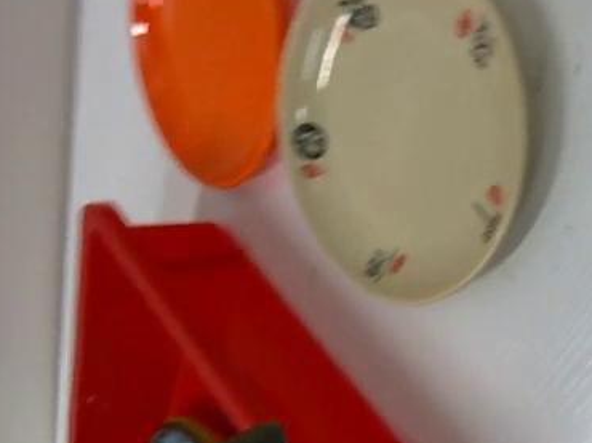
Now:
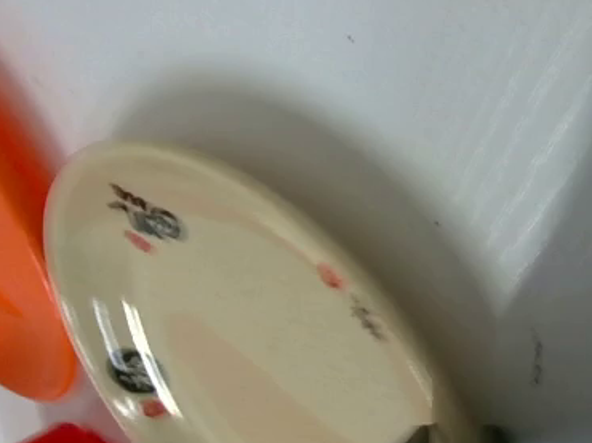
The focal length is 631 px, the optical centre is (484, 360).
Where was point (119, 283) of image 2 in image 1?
[304, 68]
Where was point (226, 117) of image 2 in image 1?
out of view
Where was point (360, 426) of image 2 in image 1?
[431, 146]
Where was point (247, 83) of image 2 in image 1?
out of view
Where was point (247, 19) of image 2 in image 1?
out of view
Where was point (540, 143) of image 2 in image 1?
out of view
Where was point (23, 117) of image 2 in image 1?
out of view
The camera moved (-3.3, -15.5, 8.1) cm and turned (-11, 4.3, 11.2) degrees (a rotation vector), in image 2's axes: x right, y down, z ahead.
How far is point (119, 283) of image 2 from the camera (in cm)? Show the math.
Same point in image 1: (304, 68)
Lens distortion: small
With the camera's turn undone = (304, 68) rotated by (11, -4.3, -11.2) degrees = (153, -53)
Disparity in y = -53 - 283 = -336 px
Pixels from centre = -53 - 360 = -413 px
Depth = (focal length × move down - pixels from centre × move ahead) / disparity = (631 × (-15.5) - (-413) × 8.1) / (-336) = (-9780.5 - (-3345.3)) / (-336) = -6435.2 / (-336) = 19.2 cm
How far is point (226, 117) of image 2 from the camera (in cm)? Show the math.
Same point in image 1: out of view, so can't triangulate
Estimated depth ≈ 14.1 cm
